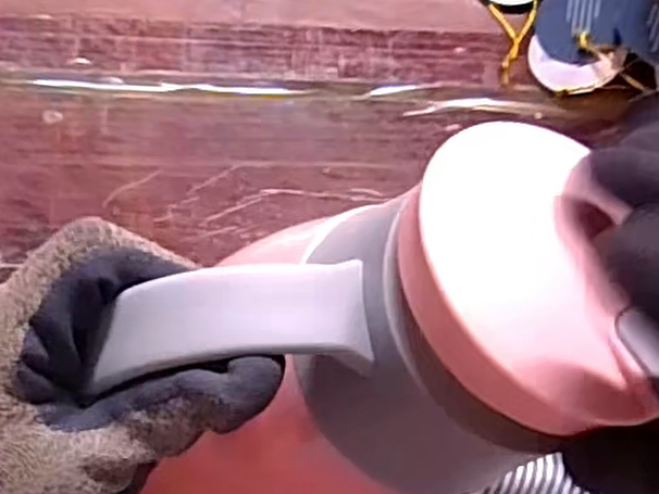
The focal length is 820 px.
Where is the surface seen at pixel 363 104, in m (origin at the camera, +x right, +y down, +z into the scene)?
(0.018, -0.079, 0.502)

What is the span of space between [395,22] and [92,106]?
18.8 centimetres

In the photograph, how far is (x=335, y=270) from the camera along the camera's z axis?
0.226 metres

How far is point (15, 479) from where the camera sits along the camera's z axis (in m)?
0.208

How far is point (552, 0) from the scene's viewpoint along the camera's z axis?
0.532 meters

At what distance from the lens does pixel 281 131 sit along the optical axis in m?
0.489

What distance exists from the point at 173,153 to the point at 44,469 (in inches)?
11.30

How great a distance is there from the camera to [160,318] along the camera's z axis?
0.693 ft

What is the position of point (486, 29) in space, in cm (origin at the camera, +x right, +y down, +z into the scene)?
(9.2, -12.6, 53.2)

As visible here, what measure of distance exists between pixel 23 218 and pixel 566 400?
0.348 metres

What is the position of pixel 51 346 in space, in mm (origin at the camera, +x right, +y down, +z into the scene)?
(-75, 27, 213)

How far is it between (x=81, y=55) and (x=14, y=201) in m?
0.095

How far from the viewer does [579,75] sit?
517mm

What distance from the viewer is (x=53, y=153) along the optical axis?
46.8 centimetres

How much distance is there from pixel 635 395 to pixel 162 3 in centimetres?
39.3

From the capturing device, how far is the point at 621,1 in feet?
1.715

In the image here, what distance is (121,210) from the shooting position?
18.30 inches
